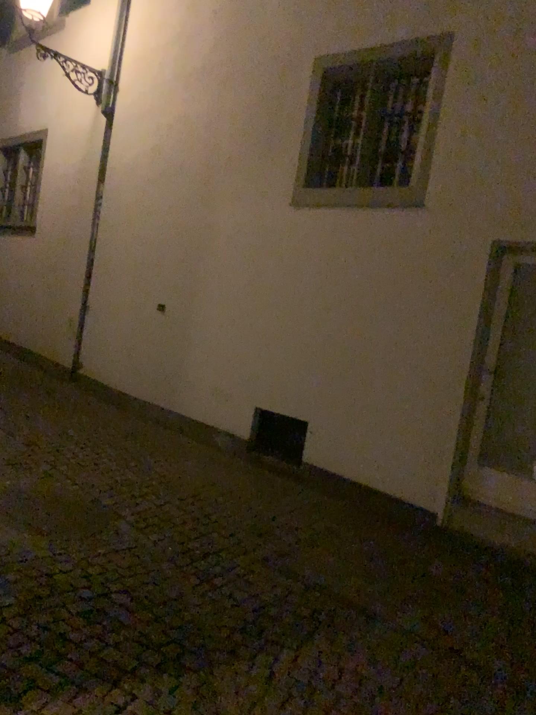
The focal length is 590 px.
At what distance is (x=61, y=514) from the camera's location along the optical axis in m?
3.83

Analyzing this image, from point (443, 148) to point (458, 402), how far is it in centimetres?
188

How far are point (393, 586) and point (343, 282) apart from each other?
2.39 m

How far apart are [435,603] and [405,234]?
8.59 ft

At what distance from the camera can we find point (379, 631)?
301cm

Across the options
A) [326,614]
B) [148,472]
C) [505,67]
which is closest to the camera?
[326,614]

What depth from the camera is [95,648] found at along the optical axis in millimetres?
2535

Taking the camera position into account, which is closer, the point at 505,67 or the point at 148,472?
the point at 505,67

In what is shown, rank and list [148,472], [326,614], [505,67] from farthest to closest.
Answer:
[148,472]
[505,67]
[326,614]

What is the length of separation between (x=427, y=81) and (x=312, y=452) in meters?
3.09

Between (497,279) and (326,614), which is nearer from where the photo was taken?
(326,614)

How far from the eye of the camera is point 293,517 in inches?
170

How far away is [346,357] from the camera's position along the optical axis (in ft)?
15.8

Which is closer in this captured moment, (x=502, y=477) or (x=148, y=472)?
(x=502, y=477)

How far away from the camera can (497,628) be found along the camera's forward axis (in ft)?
10.3

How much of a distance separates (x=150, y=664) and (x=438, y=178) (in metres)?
3.68

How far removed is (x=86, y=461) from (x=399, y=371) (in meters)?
2.63

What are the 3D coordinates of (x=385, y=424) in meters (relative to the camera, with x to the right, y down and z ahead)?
(0.91, 0.58, 4.57)

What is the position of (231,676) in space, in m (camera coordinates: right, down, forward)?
(-0.15, 1.37, 2.50)

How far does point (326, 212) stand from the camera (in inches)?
195

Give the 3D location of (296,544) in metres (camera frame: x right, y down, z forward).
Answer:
(0.19, 1.27, 3.86)

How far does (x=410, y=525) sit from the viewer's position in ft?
14.2

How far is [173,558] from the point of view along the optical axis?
3.50 meters
